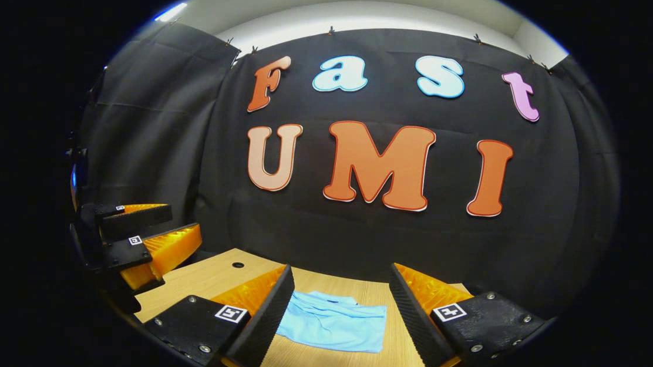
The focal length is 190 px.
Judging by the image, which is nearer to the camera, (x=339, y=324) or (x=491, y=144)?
(x=339, y=324)

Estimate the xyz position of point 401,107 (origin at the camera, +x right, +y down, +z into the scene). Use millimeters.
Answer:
(253, -296, 558)

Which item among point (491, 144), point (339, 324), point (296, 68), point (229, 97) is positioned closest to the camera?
point (339, 324)

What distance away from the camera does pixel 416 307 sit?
74 mm

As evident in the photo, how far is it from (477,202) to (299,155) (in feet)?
2.17

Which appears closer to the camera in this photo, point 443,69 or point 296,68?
point 443,69

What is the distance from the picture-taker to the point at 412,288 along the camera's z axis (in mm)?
98

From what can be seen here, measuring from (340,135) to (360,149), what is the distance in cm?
9.1

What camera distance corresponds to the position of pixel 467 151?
19.07 inches

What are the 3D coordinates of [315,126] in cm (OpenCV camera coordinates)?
(-4.2, -23.7, 66.2)

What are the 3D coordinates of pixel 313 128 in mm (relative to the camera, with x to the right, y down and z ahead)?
(-50, -227, 665)

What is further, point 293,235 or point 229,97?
point 229,97

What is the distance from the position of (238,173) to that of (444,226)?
0.86 m

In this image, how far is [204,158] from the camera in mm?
727

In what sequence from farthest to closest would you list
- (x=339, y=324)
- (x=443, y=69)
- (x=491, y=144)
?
(x=443, y=69) → (x=491, y=144) → (x=339, y=324)

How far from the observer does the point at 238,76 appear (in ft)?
2.73

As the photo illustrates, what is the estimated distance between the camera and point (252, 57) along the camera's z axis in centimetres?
82.9

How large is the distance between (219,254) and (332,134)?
2.567 ft

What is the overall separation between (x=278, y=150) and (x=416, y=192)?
1.768 ft

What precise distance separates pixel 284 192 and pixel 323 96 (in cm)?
44.5

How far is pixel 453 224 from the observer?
0.51 meters

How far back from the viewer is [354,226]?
0.63 meters

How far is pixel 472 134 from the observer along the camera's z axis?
1.559 ft
